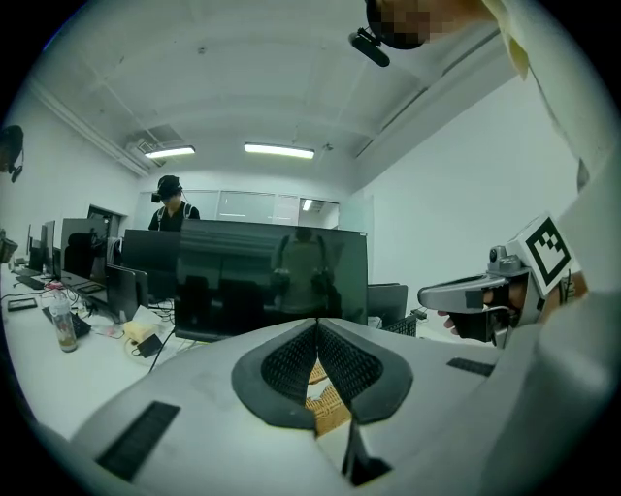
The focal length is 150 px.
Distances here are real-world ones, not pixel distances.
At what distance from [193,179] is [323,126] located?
9.459ft

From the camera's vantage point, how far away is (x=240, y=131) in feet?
7.49

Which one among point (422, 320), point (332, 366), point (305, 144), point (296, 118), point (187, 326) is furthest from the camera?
point (305, 144)

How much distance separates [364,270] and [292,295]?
0.25 metres

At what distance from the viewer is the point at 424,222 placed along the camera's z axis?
1388 mm

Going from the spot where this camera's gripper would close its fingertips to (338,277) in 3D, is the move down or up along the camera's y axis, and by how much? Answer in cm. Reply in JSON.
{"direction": "down", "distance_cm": 4.2}

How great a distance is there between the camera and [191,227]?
0.37 m

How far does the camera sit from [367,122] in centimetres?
216.2

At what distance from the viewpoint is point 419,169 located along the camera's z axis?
1.44 meters

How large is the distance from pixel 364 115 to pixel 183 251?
317.8 cm

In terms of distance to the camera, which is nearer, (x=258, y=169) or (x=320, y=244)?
(x=320, y=244)

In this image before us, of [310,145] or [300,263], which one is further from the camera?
[310,145]

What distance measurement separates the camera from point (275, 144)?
2.07 metres

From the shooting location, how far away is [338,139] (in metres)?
2.73

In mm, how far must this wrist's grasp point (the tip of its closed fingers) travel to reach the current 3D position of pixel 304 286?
321

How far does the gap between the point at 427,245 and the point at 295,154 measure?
7.799 ft

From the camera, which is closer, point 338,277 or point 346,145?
point 338,277

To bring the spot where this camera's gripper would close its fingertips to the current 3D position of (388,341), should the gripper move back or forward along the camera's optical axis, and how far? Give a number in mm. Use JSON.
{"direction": "back", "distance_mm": 47}

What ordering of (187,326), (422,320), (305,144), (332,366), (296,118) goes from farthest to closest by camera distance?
(305,144)
(296,118)
(422,320)
(187,326)
(332,366)

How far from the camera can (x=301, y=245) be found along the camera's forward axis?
1.444ft

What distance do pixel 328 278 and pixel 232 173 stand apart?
3.26 meters

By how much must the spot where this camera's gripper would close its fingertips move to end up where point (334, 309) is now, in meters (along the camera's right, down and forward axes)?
(0.057, 0.141, 0.322)

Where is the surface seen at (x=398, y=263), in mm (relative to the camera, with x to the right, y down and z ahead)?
(1094, 214, 1724)

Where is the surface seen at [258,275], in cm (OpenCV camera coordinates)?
(-15.5, 8.0, 39.7)

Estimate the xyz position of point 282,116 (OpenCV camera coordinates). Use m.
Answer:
(-0.535, -2.307, 2.037)

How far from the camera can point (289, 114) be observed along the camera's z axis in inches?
78.90

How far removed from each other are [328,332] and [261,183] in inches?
126.63
